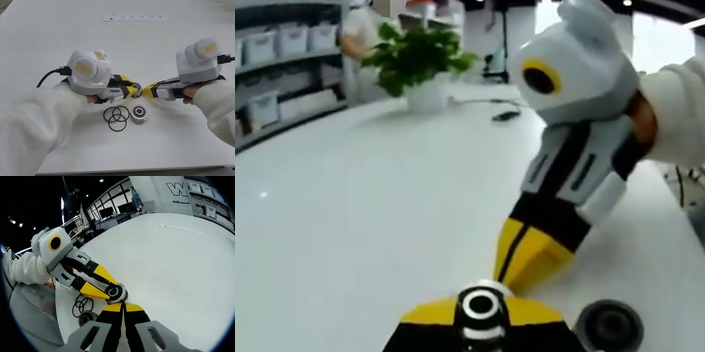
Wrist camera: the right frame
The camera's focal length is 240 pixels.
Prompt: Work out how far the spot at pixel (620, 190) is from the spot at pixel (275, 106).
(A) 55 in
(B) 94 in
Response: B

Prompt: Out of the potted plant at (416, 61) and the spot at pixel (467, 136), which one is the farther away?
(A) the potted plant at (416, 61)
(B) the spot at pixel (467, 136)
Response: A

Prompt: Estimate how far the spot at pixel (467, 136) lies from the potted plant at (416, 61) in the physical scene.
(A) 13 in
(B) 7 in
Response: A

Prompt: How far is the spot at pixel (395, 270) from the spot at pixel (632, 132)?
(A) 11 in
(B) 7 in
Response: B

Prompt: What's the depth of the spot at pixel (632, 132) in this frame?
(A) 5 in
(B) 1 in
(C) 2 in
Response: A

